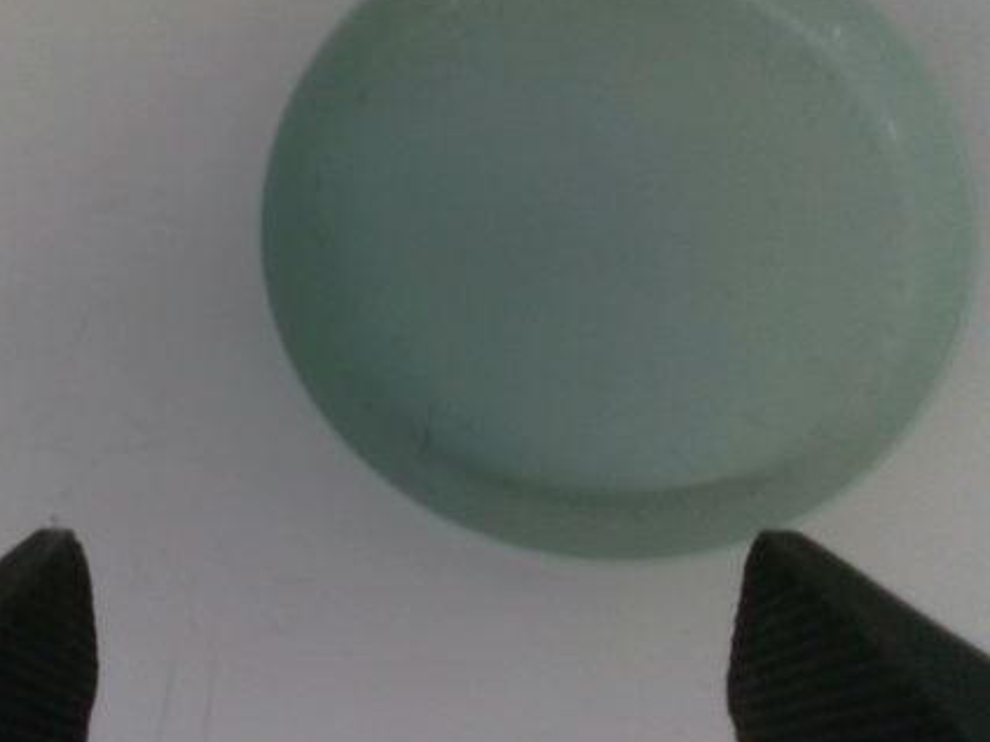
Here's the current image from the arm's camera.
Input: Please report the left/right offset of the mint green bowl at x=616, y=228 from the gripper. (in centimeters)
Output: Should be 7 centimeters right.
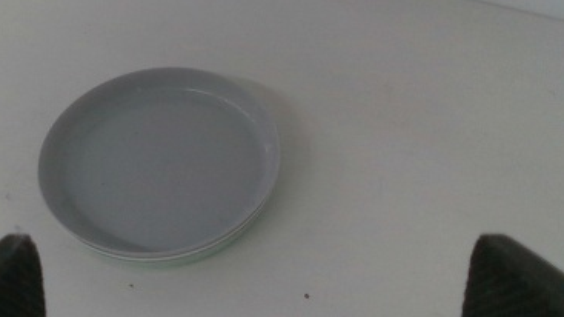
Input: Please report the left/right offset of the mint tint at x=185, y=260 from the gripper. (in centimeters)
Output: Should be 3 centimeters left.
